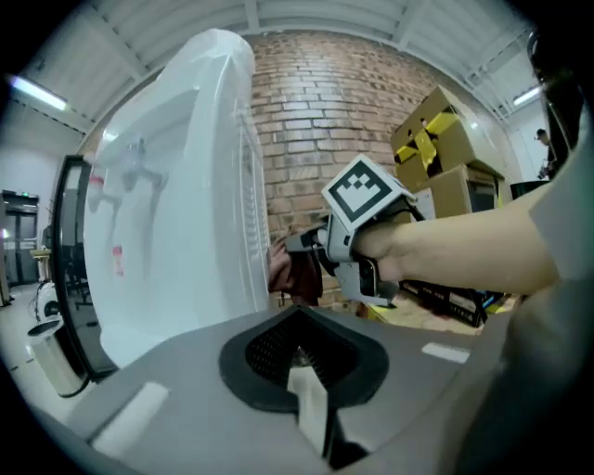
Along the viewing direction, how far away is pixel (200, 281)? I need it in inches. 4 inches
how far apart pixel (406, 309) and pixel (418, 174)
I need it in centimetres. 42 centimetres
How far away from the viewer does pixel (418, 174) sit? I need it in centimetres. 33 centimetres
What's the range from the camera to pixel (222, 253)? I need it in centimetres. 11 centimetres
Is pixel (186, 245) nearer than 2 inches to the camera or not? no
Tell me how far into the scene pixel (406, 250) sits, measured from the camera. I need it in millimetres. 117 millimetres
